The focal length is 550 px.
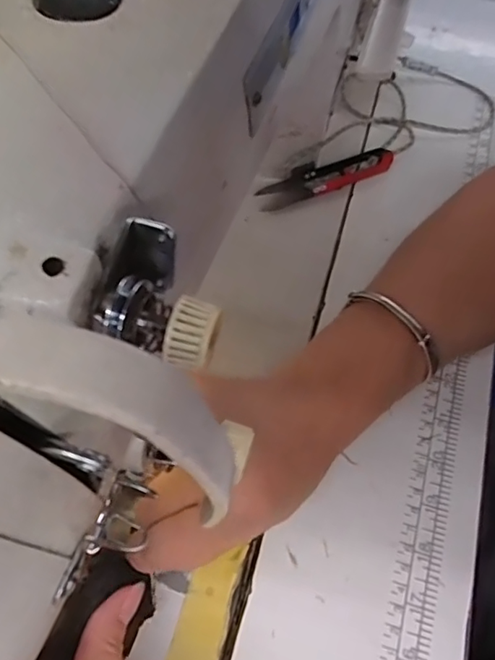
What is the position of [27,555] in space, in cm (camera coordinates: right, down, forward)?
(-4.4, 4.5, 11.2)

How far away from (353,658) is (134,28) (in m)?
0.28

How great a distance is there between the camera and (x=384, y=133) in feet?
1.42

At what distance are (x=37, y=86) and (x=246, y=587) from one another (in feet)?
0.84

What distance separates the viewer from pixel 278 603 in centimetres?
28.2

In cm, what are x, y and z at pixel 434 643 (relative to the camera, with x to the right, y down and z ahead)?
(9.3, 15.5, 27.6)

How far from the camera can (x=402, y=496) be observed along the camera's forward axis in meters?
0.31

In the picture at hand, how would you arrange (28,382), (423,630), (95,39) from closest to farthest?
(28,382), (95,39), (423,630)

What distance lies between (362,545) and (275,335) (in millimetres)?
131

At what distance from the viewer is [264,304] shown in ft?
1.17

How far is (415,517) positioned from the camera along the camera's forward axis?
0.30 m

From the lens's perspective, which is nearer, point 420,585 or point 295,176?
point 420,585

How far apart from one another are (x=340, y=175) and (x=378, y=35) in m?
0.13

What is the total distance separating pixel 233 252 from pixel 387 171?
13.9 centimetres

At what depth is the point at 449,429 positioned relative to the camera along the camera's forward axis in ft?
1.07

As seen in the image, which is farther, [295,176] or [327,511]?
[295,176]

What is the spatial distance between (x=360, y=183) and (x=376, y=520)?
235mm

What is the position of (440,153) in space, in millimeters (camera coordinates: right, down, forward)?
(148, -135, 422)

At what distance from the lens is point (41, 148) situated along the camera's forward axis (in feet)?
0.38

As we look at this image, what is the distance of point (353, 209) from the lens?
1.303 feet

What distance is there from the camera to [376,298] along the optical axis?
298 millimetres

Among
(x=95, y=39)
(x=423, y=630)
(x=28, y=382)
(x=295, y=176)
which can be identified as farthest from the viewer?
(x=295, y=176)
